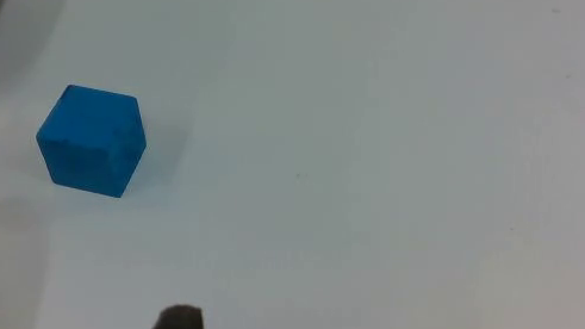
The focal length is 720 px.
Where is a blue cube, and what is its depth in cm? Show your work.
Location: (89, 138)
Edges: (39, 128), (143, 151)
Size in the image = √((143 − 39)² + (151 − 128)²) = 107 px
Physical size ≈ 7.2 cm
Depth = focal length × physical size / size in the image = 720 × 7.2 / 107 = 48.4 cm
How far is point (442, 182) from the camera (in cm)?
47.7
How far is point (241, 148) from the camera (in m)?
0.50
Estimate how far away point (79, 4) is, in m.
0.61
